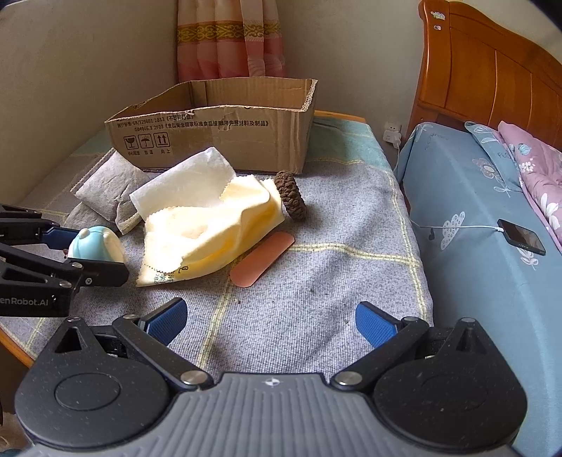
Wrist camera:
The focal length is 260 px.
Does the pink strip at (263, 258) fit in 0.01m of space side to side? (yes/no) no
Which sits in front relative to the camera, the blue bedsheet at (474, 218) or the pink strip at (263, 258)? the pink strip
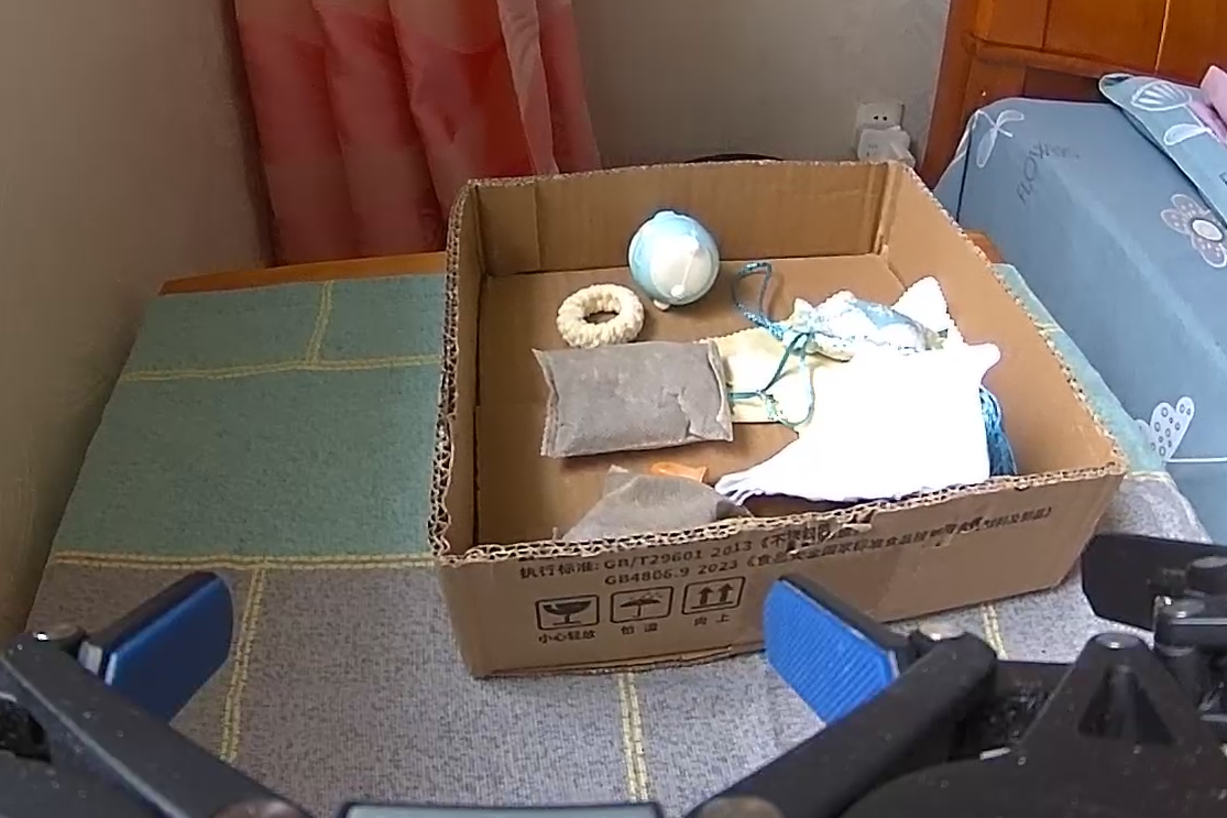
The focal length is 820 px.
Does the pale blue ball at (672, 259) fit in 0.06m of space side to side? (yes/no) yes
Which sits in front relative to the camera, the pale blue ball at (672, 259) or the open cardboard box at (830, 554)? the open cardboard box
